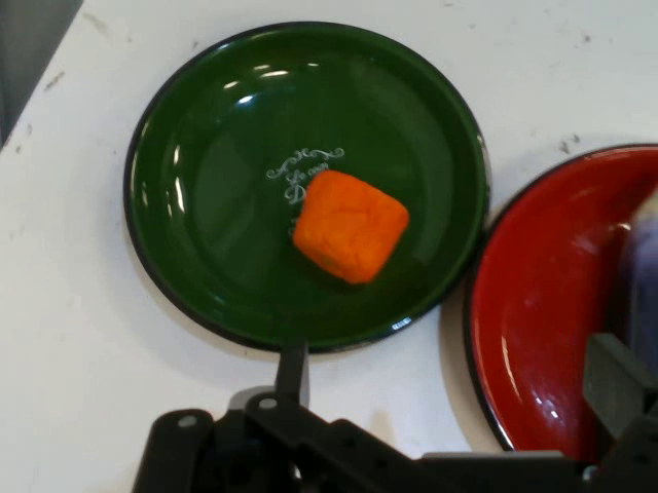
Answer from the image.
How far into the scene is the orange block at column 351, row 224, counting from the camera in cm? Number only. 34.3
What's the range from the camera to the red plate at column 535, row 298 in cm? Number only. 38.5
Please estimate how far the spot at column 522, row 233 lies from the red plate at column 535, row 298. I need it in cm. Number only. 4.1
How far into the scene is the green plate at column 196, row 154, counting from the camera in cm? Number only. 40.9
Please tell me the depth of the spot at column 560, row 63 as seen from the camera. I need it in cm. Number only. 44.7
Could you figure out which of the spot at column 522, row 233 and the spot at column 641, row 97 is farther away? spot at column 641, row 97
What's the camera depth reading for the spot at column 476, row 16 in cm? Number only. 45.9
